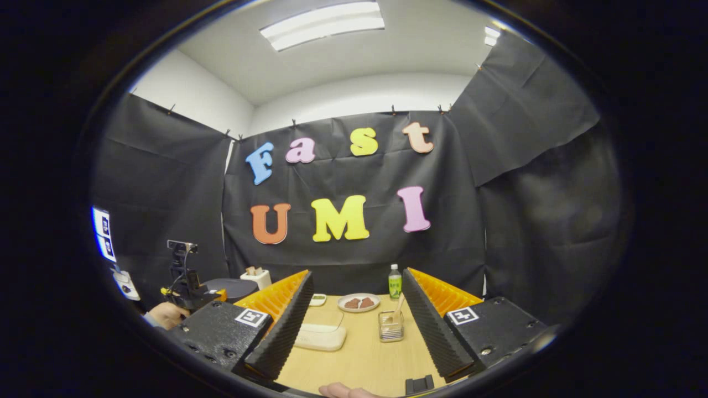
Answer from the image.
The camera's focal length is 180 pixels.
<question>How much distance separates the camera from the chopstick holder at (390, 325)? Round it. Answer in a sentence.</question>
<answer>That's 37 cm.</answer>
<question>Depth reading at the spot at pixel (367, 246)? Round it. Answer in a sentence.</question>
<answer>The spot at pixel (367, 246) sits about 98 cm away.</answer>
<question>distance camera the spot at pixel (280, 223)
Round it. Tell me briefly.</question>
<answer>About 107 cm.</answer>
